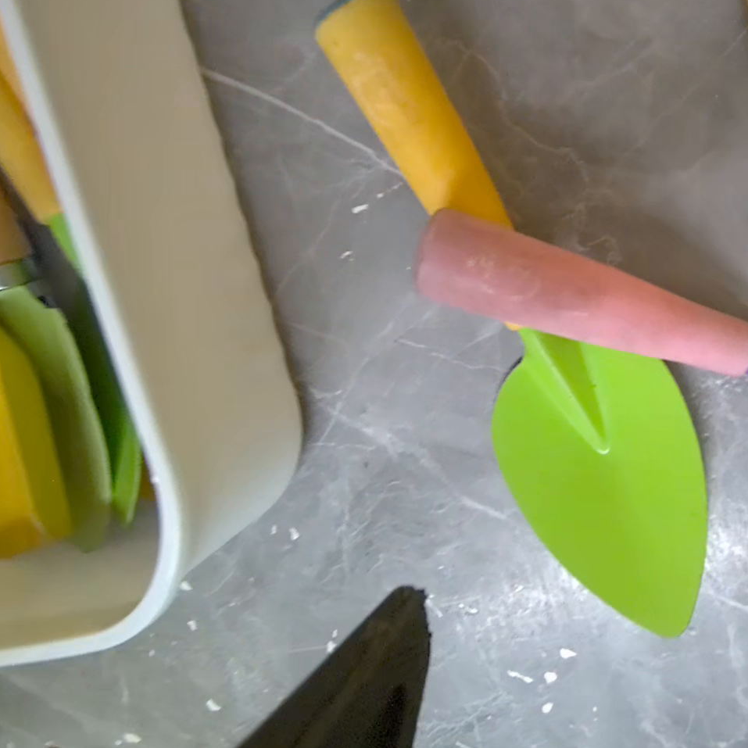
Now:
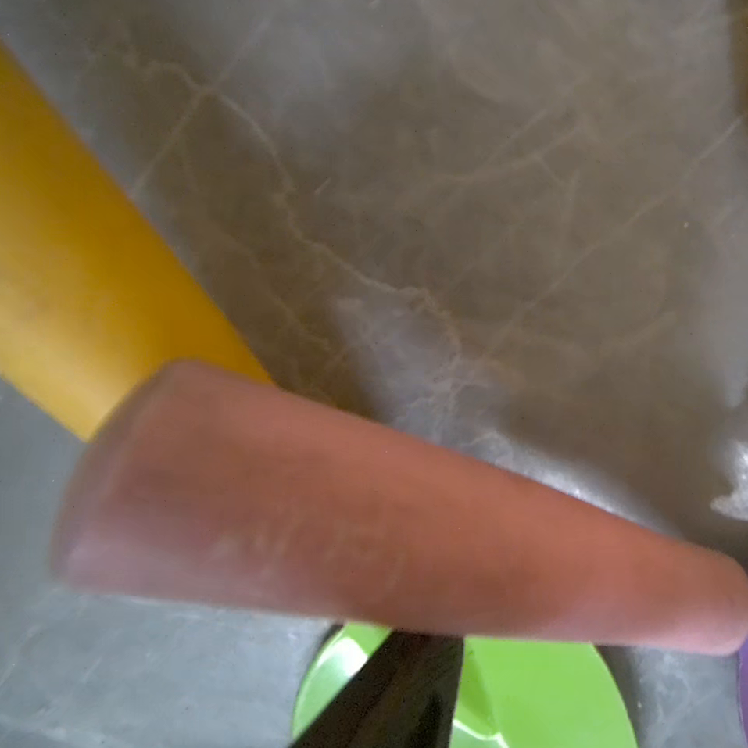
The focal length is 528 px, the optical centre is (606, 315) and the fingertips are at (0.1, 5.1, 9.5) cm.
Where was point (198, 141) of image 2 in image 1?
[465, 78]
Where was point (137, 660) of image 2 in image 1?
[411, 383]
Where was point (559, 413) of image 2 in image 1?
[645, 221]
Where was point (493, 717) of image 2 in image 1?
[607, 432]
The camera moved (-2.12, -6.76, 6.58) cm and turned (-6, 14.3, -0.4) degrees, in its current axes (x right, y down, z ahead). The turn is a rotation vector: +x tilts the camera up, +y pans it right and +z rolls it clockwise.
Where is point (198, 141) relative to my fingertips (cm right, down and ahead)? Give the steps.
Same point in image 1: (465, 78)
Lens distortion: small, but non-square pixels can throw off triangulation
Estimated depth ≈ 9.2 cm
Right of the camera ≈ -7.1 cm
Down from the camera ≈ -2.8 cm
Offset = (right, down, depth) − fingertips = (-7.1, -2.8, 9.2) − (0.1, 5.1, 9.5) = (-7.2, -7.9, -0.3) cm
Is that point where the fingertips would close? no
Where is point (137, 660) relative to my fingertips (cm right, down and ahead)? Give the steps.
Same point in image 1: (411, 383)
Lens distortion: small
Corrected for the turn = (411, 383) rotated by (6, -14.3, 0.4) degrees = (244, 331)
Shift in y = 331 − 660 = -329 px
Pixels from centre = 331 − 315 = 16 px
Depth = (focal length × move down − pixels from centre × move ahead) ÷ shift = (528 × (-6.76) − 16 × 6.58) ÷ (-329) = (-3569.28 − 105.28) ÷ (-329) = -3674.56 ÷ (-329) = 11.2 cm
Right of the camera ≈ -10.0 cm
Down from the camera ≈ 6.8 cm
Offset = (right, down, depth) − fingertips = (-10.0, 6.8, 11.2) − (0.1, 5.1, 9.5) = (-10.1, 1.7, 1.7) cm
Is that point where the fingertips would close? no
